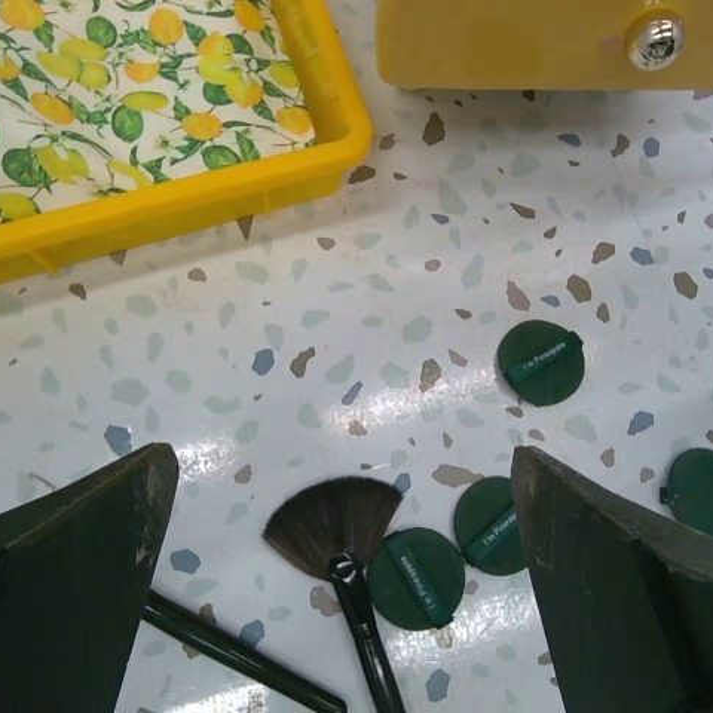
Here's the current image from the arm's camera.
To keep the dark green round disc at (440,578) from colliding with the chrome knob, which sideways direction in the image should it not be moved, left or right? Right.
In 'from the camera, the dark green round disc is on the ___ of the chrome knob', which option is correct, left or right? Left.
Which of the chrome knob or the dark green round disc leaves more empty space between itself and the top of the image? The dark green round disc.
